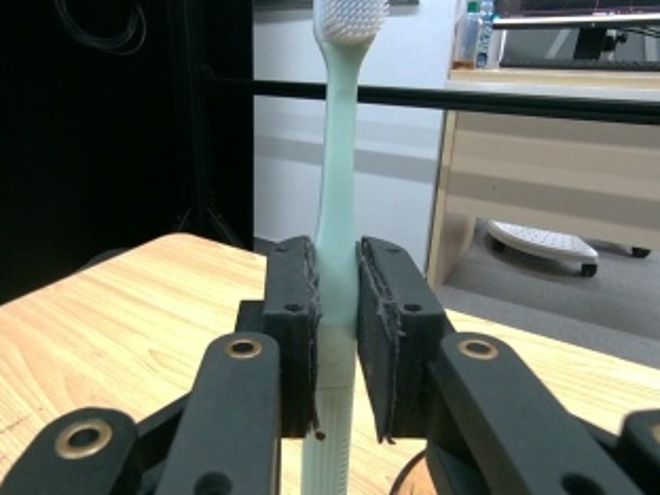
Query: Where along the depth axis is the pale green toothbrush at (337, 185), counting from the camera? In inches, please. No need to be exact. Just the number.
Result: 4
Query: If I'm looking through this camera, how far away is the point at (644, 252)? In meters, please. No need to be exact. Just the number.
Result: 1.97
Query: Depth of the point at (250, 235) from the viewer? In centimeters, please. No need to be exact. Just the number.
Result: 168
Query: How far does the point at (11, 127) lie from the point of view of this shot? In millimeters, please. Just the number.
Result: 1189
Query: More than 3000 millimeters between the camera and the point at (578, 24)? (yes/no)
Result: No.
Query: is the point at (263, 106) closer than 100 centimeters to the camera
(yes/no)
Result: No.
